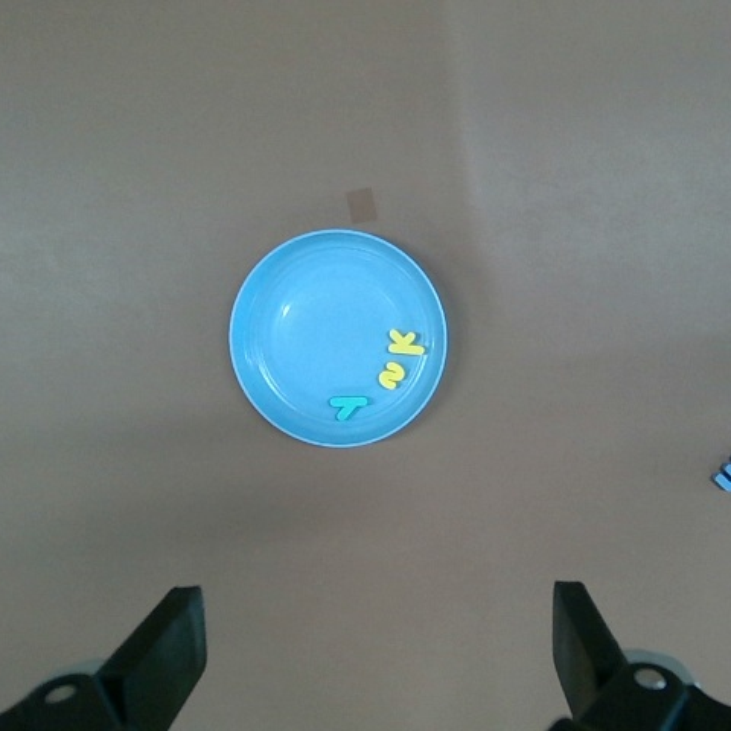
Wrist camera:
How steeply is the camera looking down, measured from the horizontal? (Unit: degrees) 82
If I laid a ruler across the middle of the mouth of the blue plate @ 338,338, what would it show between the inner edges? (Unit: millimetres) 187
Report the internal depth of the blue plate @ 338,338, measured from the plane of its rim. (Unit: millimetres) 18
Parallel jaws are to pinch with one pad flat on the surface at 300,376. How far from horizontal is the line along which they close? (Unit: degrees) 88
